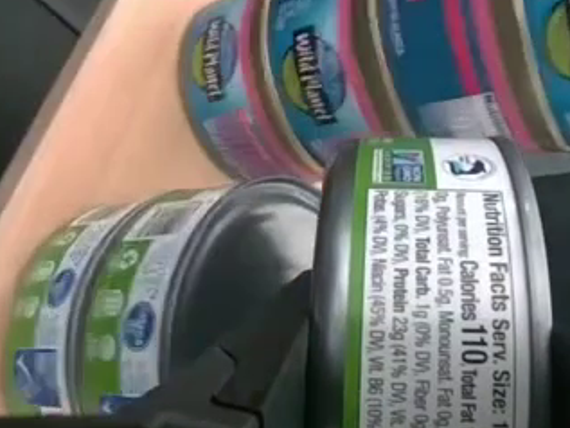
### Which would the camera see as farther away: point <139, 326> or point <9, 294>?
point <9, 294>

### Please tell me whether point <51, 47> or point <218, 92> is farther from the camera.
point <51, 47>

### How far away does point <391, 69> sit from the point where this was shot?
16.3 centimeters

